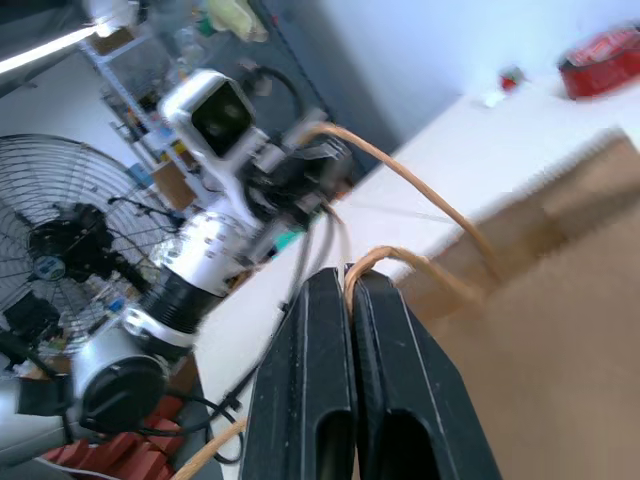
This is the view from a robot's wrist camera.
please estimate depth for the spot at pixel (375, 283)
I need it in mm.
Somewhere near 83 millimeters.
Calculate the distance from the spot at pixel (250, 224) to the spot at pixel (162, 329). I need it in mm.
Estimated: 114 millimeters.
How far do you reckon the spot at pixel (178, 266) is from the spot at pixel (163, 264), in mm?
My estimate is 17 millimeters.
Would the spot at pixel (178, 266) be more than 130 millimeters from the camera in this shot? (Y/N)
Y.
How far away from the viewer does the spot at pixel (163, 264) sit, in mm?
Maybe 321 millimeters.
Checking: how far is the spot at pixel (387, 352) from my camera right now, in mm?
65 millimeters from the camera.
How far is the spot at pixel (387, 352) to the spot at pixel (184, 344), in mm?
296 millimeters
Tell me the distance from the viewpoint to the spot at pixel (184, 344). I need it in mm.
I'd estimate 327 millimeters.
